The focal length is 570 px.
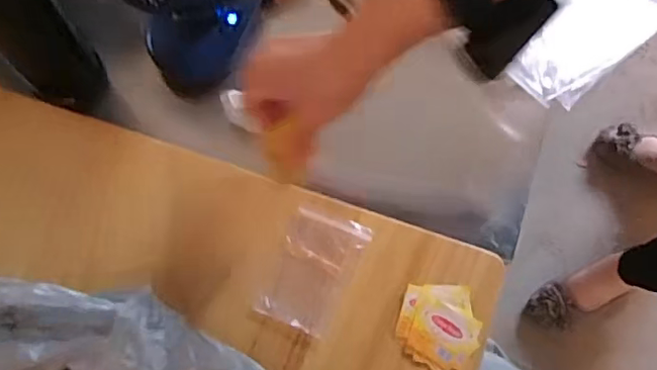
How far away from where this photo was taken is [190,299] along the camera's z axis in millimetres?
471

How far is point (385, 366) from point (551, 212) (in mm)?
649

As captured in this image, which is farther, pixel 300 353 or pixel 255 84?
pixel 300 353

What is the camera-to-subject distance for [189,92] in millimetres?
593

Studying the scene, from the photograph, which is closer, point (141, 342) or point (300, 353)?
point (141, 342)

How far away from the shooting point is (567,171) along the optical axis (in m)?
0.997

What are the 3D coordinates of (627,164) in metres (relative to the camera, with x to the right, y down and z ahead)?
(0.517, -0.036, 0.980)

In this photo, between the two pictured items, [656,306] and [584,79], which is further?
[656,306]

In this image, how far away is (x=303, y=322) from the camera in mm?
456

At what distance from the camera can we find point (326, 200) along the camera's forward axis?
1.612ft

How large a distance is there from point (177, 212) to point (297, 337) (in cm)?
14.7

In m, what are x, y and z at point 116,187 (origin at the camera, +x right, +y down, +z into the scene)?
(-0.181, 0.002, 0.497)

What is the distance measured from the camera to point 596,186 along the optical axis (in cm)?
98.9

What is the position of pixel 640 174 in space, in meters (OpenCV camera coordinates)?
(0.540, -0.018, 0.980)

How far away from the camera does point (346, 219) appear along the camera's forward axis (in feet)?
1.594

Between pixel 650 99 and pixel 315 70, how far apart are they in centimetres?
93.3

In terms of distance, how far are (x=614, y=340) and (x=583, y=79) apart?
559mm

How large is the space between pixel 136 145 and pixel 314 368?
0.244m

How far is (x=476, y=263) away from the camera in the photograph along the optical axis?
1.584 feet

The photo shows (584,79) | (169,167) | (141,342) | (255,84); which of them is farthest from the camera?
(584,79)

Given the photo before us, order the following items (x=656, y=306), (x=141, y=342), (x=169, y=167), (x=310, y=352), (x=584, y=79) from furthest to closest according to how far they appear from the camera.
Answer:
1. (x=656, y=306)
2. (x=584, y=79)
3. (x=169, y=167)
4. (x=310, y=352)
5. (x=141, y=342)

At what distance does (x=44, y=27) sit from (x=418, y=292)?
1.302 feet

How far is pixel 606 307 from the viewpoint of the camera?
0.921 m
